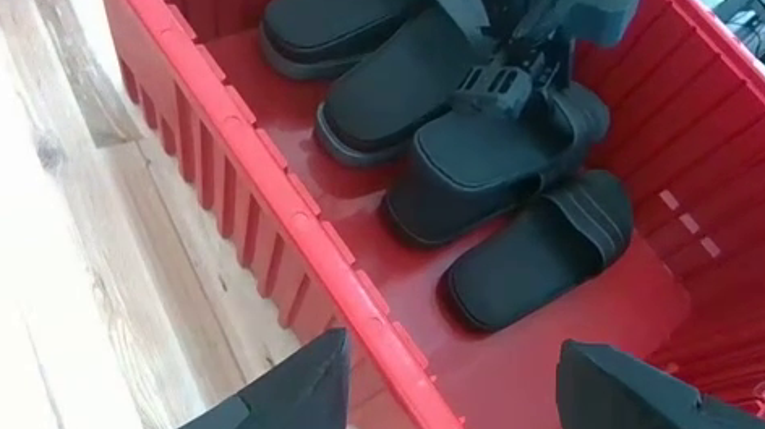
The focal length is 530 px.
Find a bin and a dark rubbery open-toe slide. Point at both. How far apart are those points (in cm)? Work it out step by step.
Bin: at (747, 287), depth ≈ 50.2 cm
Dark rubbery open-toe slide: at (564, 240), depth ≈ 51.7 cm
Difference across the image ≈ 17.9 cm
Depth difference = 51.7 - 50.2 = 1.5 cm
Distance = sqrt(difference across the image^2 + depth difference^2) = sqrt(17.9^2 + 1.5^2) = 18.0 cm
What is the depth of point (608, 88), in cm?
54.9
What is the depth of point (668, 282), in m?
0.584
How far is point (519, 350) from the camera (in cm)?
50.0
